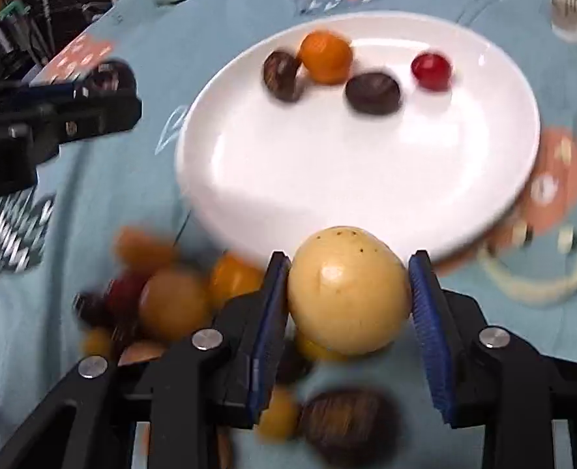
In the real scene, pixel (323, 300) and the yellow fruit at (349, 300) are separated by 7 mm, point to point.
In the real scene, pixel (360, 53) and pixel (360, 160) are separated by 119 mm, point to point.
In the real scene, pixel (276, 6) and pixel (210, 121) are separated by 228 mm, point to point.
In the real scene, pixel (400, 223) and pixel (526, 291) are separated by 85 mm, point to point.
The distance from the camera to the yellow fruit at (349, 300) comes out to 103 mm.
